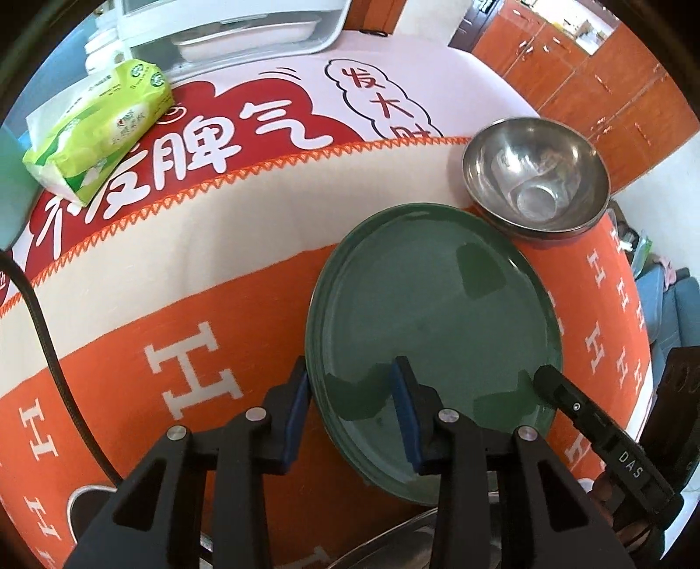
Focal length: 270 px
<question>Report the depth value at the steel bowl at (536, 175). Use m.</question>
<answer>about 0.165 m</answer>
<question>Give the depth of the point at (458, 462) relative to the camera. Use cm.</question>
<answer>about 5.7 cm</answer>
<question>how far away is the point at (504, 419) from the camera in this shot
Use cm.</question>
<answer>about 13.5 cm</answer>
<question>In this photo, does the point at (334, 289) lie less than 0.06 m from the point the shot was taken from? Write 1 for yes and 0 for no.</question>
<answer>0</answer>
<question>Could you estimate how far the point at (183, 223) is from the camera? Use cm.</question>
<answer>about 14.6 cm</answer>
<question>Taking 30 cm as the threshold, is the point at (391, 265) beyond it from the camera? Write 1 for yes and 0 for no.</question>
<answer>0</answer>
